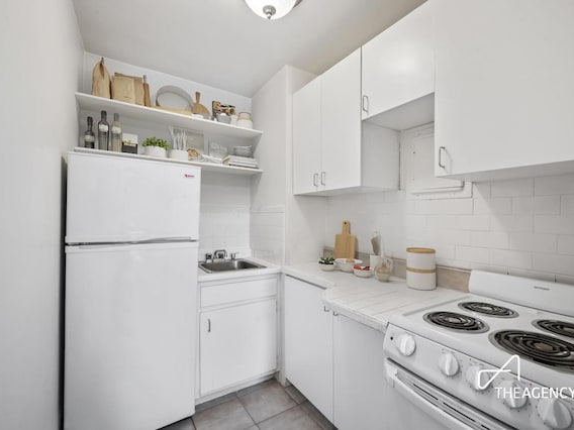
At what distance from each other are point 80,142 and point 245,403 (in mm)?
2284

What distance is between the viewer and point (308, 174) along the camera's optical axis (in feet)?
6.61

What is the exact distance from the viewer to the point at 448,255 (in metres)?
1.47

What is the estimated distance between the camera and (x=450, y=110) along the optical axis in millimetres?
1135

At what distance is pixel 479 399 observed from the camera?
27.8 inches

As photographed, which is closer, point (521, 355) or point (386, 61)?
point (521, 355)

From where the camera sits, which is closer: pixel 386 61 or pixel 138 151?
pixel 386 61

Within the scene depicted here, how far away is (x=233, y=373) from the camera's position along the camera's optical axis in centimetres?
188

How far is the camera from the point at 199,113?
2.31m

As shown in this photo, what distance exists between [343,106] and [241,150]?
1169 millimetres

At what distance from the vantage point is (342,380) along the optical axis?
1400 mm

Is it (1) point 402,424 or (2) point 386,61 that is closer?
(1) point 402,424

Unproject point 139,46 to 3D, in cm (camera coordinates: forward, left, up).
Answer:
(194, 113, 130)

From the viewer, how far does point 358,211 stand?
2054mm

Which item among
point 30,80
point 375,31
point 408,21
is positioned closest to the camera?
point 30,80

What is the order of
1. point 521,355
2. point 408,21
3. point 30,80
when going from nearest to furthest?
point 521,355, point 30,80, point 408,21

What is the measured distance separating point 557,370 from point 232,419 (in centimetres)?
176

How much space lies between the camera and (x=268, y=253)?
234 cm

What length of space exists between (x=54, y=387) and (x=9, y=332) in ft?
2.39

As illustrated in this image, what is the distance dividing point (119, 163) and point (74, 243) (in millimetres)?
497

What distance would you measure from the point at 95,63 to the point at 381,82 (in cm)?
223

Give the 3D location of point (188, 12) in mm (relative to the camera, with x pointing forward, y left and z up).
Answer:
(1607, 627, 1290)

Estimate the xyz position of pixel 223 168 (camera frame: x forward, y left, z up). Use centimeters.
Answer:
(230, 58, 43)
